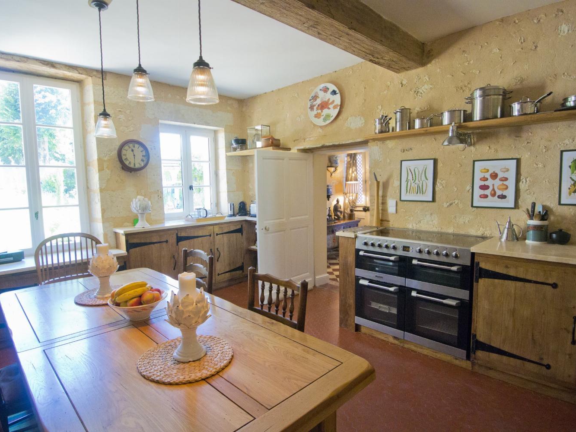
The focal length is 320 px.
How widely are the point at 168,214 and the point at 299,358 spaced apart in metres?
3.59

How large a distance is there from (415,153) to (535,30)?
1216 mm

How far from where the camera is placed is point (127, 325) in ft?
5.06

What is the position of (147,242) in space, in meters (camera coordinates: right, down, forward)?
(-1.61, 0.30, 3.65)

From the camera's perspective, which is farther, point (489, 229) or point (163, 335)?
point (489, 229)

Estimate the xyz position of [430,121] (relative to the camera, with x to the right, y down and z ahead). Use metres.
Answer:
(1.30, -0.86, 2.97)

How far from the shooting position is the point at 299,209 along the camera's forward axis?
418 centimetres

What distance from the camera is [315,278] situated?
14.6 ft

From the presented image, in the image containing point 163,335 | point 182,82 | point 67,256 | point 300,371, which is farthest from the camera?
point 182,82

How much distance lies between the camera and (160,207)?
410 cm

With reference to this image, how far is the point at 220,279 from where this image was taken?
4.36m

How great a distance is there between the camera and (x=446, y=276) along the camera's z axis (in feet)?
8.14

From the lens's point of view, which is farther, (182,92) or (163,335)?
(182,92)

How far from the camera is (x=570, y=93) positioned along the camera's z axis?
2374 mm

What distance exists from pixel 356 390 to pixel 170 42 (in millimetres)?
3092

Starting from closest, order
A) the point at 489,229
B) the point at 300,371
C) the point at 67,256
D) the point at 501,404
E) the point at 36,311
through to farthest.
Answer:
the point at 300,371
the point at 36,311
the point at 501,404
the point at 489,229
the point at 67,256

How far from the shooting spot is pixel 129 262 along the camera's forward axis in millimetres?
3513

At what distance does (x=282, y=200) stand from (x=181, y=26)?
6.76ft

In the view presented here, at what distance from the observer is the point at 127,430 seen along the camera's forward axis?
873 millimetres

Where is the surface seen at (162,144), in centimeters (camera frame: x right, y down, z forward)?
(-169, -95, 429)

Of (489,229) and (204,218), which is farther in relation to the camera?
(204,218)

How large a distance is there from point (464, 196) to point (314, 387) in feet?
8.04

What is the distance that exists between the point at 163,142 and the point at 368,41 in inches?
117
